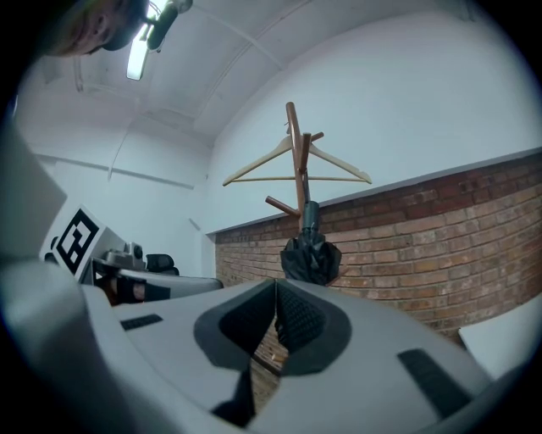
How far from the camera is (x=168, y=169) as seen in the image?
150.0 cm

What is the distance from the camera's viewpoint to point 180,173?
1.62 m

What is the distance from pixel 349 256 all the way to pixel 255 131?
1.29m

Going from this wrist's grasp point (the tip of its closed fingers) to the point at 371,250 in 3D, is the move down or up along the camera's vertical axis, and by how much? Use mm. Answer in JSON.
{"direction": "down", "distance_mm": 105}

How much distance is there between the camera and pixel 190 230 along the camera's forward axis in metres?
1.60

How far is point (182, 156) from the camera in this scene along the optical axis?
5.435ft

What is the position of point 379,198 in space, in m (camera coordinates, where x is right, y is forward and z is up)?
(0.494, 0.493, 0.082)

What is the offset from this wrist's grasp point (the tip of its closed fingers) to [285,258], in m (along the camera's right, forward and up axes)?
(0.028, 0.104, -0.019)

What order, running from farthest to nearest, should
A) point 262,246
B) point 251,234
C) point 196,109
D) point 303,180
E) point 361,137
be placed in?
point 196,109
point 251,234
point 262,246
point 361,137
point 303,180

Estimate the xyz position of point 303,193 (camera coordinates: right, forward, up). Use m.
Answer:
(0.069, 0.289, 0.052)

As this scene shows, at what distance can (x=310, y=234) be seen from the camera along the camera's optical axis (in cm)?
21.4

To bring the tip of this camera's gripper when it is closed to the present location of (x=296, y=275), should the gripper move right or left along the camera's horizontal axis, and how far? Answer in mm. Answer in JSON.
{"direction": "right", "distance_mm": 43}

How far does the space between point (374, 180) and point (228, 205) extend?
1.20 m

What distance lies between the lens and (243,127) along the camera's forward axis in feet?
4.32

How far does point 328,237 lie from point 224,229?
1007 mm

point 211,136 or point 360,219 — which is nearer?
point 360,219

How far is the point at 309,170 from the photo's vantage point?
0.66m

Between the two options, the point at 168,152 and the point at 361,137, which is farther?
the point at 168,152

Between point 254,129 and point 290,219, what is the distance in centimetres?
99.2

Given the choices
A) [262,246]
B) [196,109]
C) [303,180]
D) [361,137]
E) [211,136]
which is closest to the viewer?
[303,180]

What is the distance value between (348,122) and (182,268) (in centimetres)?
217.7

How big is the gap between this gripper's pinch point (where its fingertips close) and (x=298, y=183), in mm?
248

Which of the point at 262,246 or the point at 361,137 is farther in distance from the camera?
the point at 262,246

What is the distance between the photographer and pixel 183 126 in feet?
5.29

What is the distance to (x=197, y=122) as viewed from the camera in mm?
1611

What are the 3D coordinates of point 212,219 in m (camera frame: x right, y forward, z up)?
(-0.768, 1.506, -0.035)

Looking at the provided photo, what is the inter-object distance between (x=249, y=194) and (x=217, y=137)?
177.4cm
